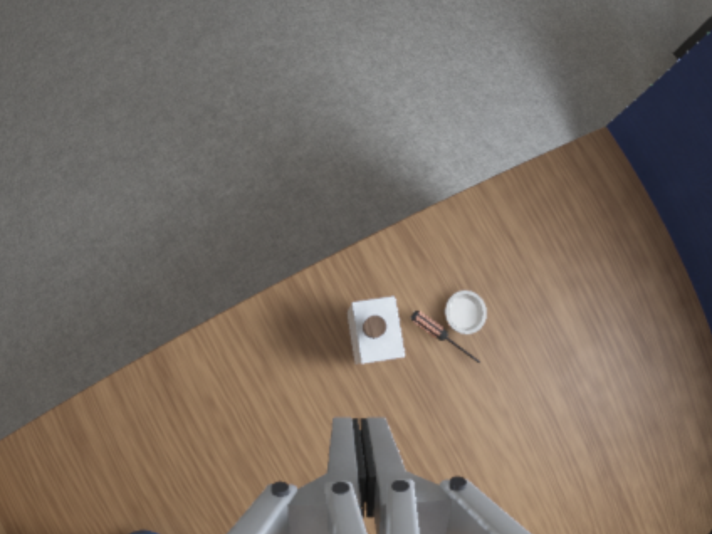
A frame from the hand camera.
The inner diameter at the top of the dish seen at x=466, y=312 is 5 centimeters.
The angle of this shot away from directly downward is 15 degrees.
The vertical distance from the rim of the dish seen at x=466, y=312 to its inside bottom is 1 centimeter.
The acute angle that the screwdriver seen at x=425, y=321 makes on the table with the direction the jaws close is 36 degrees.
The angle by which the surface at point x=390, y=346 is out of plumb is 90 degrees.
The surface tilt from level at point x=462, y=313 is 1 degree.
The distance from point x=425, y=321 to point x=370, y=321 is 11 centimeters.
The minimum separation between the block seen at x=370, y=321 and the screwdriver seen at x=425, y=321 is 3 centimeters.
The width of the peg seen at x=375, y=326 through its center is 2 centimeters.
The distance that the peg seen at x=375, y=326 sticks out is 2 centimeters.
